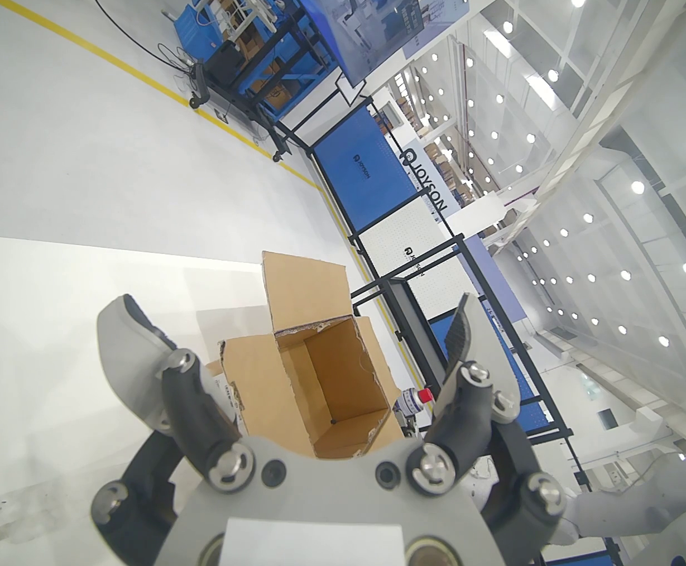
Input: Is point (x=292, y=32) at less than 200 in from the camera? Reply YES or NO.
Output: YES
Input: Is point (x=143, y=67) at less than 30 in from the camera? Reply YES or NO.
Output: NO
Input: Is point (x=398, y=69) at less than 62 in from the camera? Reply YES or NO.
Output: NO
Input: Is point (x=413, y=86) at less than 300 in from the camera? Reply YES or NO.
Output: YES
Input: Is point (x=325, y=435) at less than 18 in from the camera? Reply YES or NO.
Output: NO
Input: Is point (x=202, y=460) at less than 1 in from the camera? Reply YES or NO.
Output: NO
